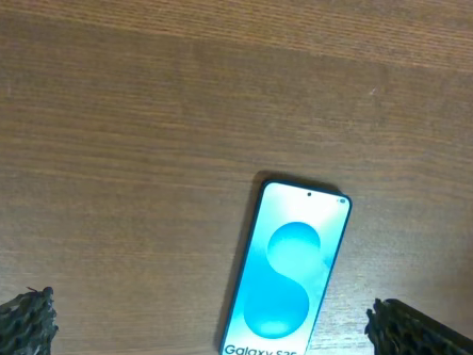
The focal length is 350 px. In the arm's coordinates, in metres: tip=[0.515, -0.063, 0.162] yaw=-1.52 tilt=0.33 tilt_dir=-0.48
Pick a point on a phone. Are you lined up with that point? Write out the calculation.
Phone: pixel (299, 222)
Where the gripper would land: (179, 198)
Offset right in the image ≈ 0.092 m
Offset up in the image ≈ -0.019 m
Image right, in the arm's axes = (cos(yaw), sin(yaw)) = (cos(-1.52), sin(-1.52)) = (0.051, -0.999)
Image up, in the arm's axes = (-sin(yaw), cos(yaw)) = (0.999, 0.051)
Move = offset right × image right + offset up × image up = 0.092 × (0.051, -0.999) + (-0.019) × (0.999, 0.051) = (-0.014, -0.093) m
New position = tip + move = (0.515, -0.063) + (-0.014, -0.093) = (0.501, -0.156) m
Length of the move = √((-0.014)² + (-0.093)²) = 0.094 m
Lined up (within 0.02 m)? 0.094 ≥ 0.02, so no
